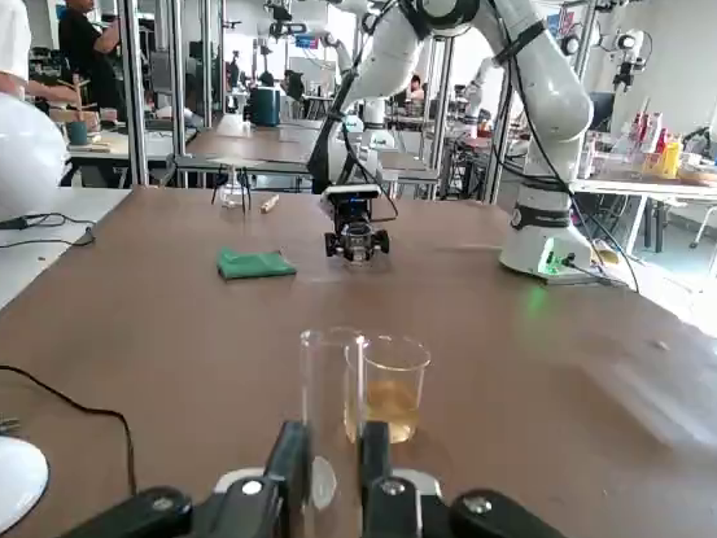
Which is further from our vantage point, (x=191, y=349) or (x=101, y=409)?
(x=191, y=349)

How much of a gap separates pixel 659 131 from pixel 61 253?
2777 millimetres

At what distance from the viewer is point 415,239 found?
1.30 meters

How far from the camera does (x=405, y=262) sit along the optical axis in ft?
3.67

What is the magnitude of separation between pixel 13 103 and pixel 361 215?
2.465 ft

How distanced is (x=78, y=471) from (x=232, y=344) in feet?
0.91

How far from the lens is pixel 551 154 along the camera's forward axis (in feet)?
3.34

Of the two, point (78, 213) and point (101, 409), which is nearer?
point (101, 409)

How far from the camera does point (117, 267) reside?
959 millimetres

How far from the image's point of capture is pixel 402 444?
549 mm

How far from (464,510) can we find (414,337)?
2.276 feet

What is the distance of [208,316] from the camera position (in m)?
0.80

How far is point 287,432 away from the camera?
13.9 centimetres

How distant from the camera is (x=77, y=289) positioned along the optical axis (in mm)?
851

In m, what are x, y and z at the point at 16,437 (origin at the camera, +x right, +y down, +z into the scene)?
(-0.351, 0.173, 0.509)

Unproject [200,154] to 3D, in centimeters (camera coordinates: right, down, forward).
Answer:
(-71.4, -51.5, 229.3)

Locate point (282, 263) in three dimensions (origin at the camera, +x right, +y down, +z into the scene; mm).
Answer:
(-154, -10, 1022)

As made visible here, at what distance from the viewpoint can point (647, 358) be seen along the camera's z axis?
30.87 inches

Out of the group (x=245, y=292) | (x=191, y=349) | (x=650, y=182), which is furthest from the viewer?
(x=650, y=182)

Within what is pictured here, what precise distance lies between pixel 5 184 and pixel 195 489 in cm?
30.9

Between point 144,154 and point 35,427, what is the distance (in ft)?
4.07

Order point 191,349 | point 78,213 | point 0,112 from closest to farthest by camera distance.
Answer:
point 0,112 → point 191,349 → point 78,213
